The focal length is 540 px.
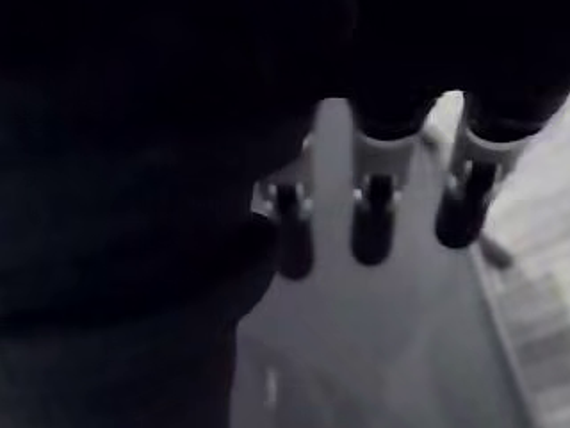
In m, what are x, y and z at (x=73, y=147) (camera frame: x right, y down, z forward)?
(-0.019, -0.006, 0.052)

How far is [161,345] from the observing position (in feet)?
0.203

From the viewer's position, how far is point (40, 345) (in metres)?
0.056

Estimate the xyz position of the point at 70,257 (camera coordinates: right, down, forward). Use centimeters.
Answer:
(-2.1, 0.5, 5.6)

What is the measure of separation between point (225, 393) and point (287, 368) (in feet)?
0.409

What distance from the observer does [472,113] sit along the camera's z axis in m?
0.118

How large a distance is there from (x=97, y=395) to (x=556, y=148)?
2.225 feet

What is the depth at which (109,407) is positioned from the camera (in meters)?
0.062

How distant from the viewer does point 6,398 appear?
0.058 metres

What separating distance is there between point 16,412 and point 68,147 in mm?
31

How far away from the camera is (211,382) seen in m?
0.073

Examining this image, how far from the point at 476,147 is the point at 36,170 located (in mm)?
109

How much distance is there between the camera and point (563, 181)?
2.038ft

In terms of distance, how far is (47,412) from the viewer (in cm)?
6.0

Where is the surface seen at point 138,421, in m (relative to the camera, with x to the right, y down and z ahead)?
(-0.018, 0.026, 0.065)

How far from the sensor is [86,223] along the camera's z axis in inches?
2.15

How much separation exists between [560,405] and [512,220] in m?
0.230
